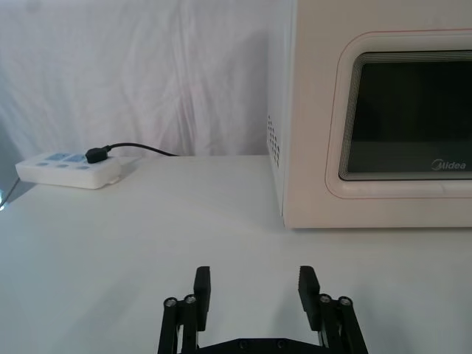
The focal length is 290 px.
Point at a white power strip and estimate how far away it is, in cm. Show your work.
Pixel: (70, 169)
Edge pixels: (15, 165), (120, 174)
Size in pixels = sqrt((120 - 15)^2 + (174 - 165)^2) = 105 px
Actual size: about 18.1 cm
Distance from the camera = focal length * actual size / size in pixels = 290 * 18.1 / 105 = 50.0 cm
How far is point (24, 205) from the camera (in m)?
0.428
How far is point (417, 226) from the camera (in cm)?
32.8
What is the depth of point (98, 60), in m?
0.579
